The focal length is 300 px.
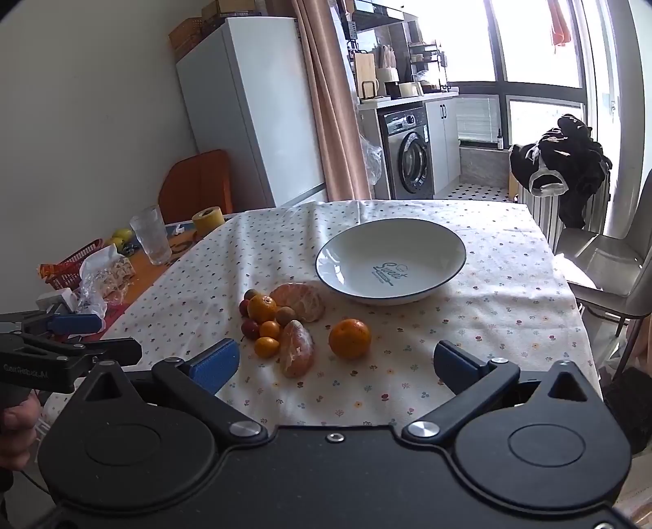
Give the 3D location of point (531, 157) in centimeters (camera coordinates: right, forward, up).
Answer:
(81.7, 101.0, 46.2)

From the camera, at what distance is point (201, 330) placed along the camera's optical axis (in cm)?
40.0

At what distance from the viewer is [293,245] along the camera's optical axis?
573 millimetres

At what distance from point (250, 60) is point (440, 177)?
1850 mm

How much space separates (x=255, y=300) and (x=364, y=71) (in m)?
1.754

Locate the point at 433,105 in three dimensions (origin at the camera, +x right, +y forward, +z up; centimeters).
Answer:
(77.8, 207.1, 129.3)

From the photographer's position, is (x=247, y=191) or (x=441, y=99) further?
(x=441, y=99)

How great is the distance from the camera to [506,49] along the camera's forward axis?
5.908ft

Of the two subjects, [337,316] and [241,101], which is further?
[241,101]

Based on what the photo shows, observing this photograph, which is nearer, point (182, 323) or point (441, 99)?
point (182, 323)

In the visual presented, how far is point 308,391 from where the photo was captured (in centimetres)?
29.1

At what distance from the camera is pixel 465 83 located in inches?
89.13

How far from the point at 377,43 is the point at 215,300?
2.974 metres

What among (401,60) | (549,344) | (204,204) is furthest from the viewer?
(401,60)

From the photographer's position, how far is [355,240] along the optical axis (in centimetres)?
48.4

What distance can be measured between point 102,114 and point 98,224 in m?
0.537

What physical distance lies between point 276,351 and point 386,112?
1.738 m

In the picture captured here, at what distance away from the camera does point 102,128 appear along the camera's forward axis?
3.272ft

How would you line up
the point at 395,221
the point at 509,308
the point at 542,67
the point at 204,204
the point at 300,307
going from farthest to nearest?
the point at 542,67
the point at 204,204
the point at 395,221
the point at 300,307
the point at 509,308

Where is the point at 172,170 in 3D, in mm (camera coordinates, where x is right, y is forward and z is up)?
(-836, 1343, 506)

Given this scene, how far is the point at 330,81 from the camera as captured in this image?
123.8cm

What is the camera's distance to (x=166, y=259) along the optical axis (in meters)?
0.652

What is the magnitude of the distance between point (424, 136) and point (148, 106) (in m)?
1.815
